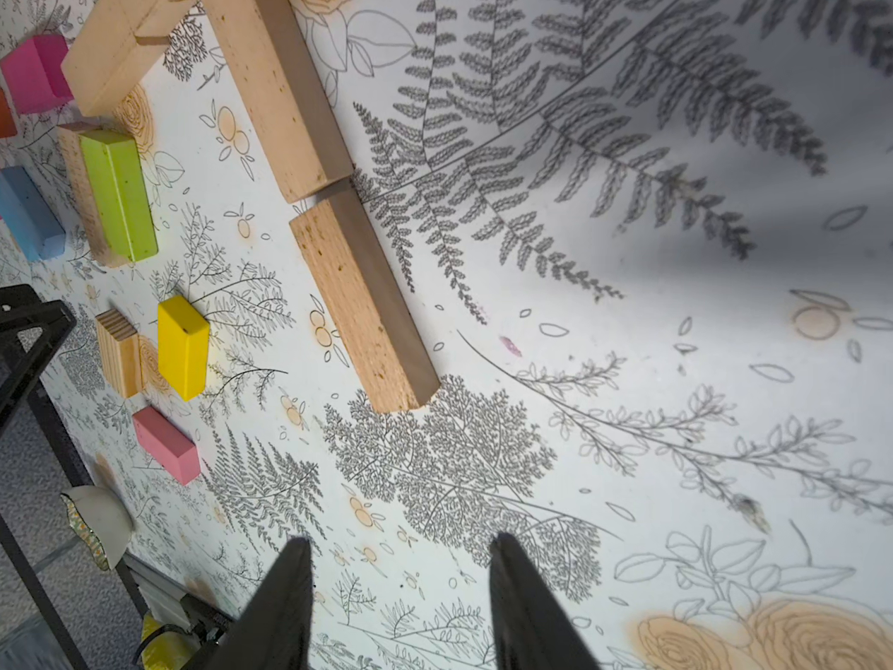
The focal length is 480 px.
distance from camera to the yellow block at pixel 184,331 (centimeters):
25.9
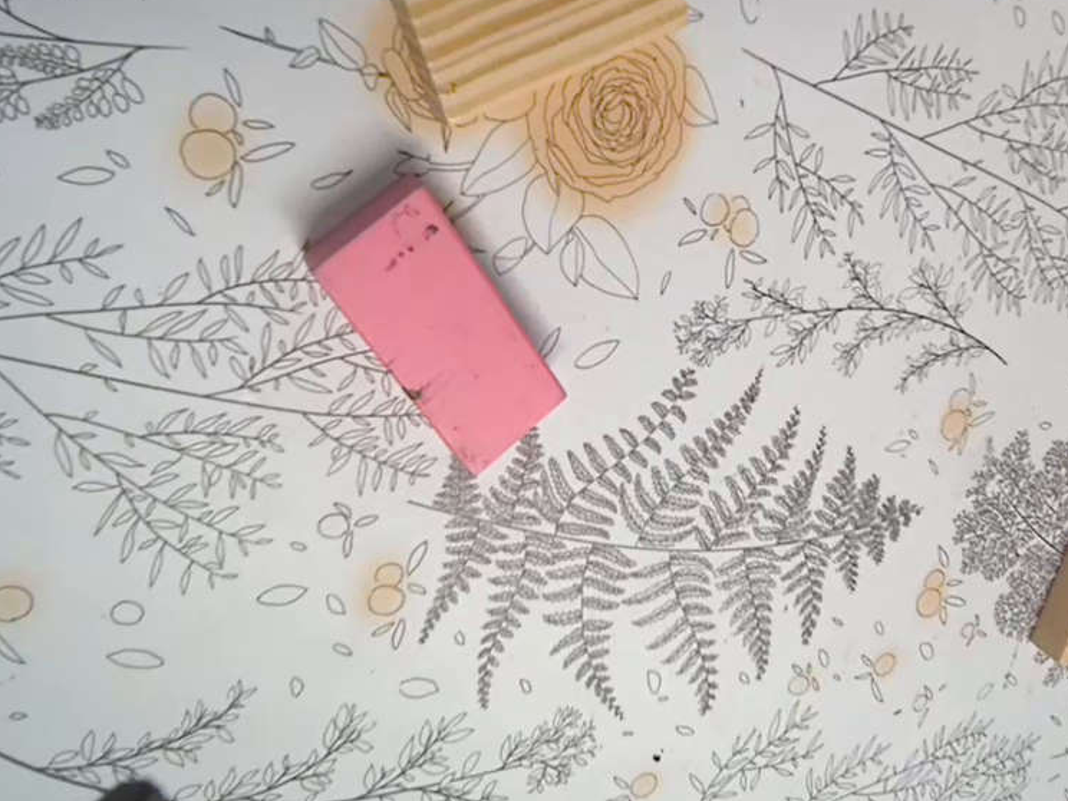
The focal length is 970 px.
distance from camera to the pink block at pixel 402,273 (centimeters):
20.4
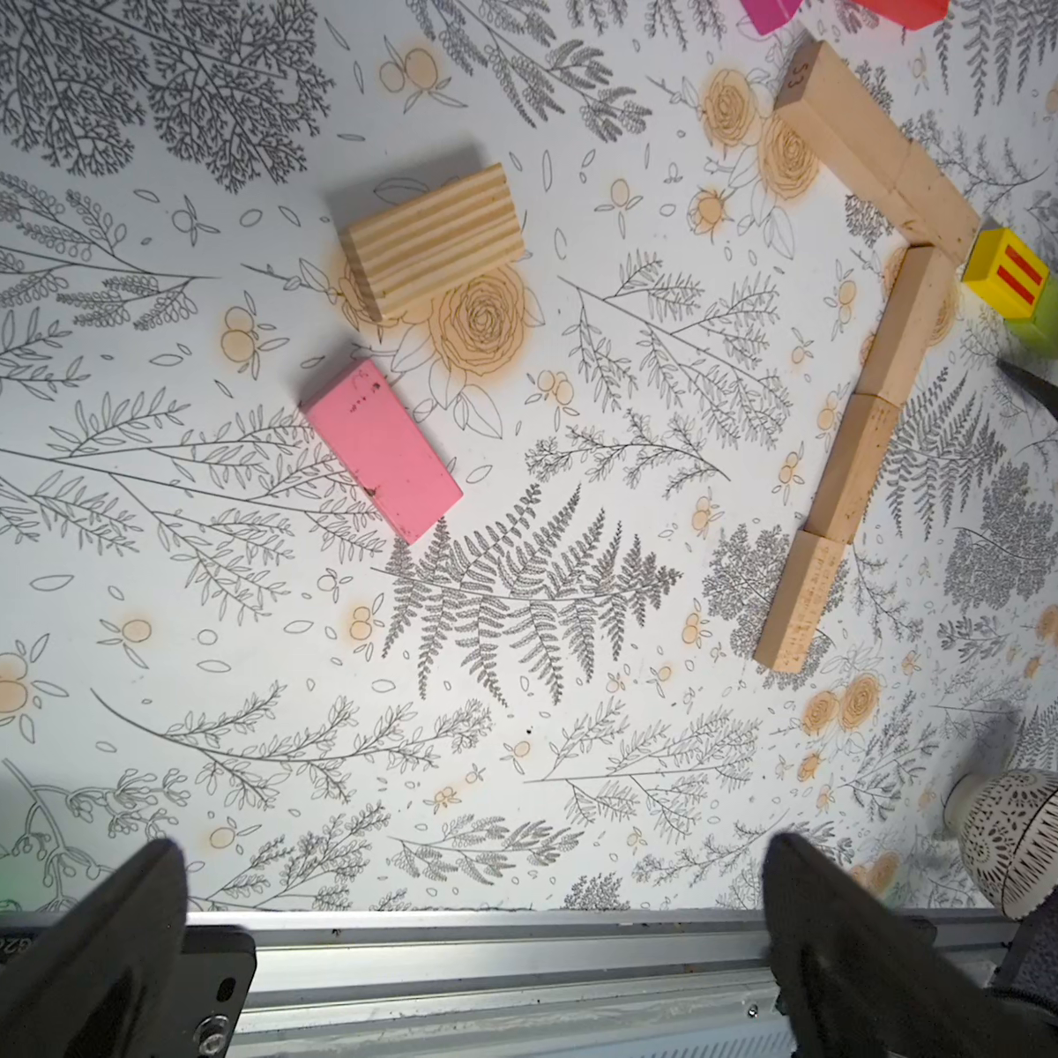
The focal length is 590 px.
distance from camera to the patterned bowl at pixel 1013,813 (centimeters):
44.0
